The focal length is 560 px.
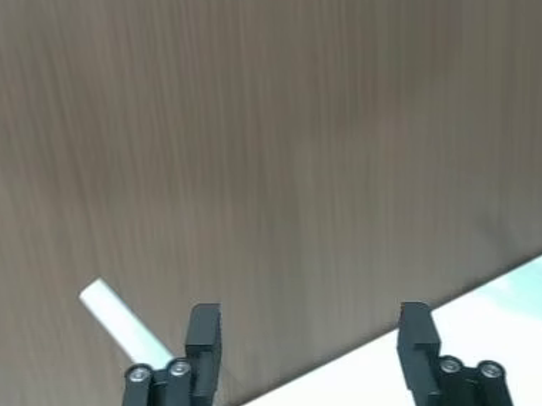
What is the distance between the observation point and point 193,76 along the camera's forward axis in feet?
1.05

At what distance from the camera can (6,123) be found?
271 millimetres

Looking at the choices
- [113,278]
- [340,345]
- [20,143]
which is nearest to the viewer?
[20,143]

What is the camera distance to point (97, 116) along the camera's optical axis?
296 mm

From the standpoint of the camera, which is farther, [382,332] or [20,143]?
[382,332]

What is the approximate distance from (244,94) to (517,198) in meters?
0.34

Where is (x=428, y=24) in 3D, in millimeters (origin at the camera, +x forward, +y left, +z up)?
(416, -118, 133)

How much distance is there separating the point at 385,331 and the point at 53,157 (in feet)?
1.04

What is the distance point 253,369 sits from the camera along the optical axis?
404 mm

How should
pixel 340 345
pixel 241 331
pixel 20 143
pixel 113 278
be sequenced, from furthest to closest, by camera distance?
pixel 340 345 > pixel 241 331 > pixel 113 278 > pixel 20 143

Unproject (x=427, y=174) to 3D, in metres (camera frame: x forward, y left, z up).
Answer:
(0.461, -0.129, 0.024)

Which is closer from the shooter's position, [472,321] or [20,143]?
[20,143]

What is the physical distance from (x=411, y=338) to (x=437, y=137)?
12.68 inches

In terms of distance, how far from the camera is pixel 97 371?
0.33 meters

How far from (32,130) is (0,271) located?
73mm

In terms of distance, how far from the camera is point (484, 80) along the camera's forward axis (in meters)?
0.47

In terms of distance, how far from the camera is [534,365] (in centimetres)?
43.9

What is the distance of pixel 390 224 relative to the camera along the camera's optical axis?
1.476 ft

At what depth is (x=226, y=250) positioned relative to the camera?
0.36 metres

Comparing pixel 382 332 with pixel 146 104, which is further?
pixel 382 332

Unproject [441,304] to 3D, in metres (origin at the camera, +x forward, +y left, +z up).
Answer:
(0.522, -0.161, -0.095)

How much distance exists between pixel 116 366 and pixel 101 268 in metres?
0.07

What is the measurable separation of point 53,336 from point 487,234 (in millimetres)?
400
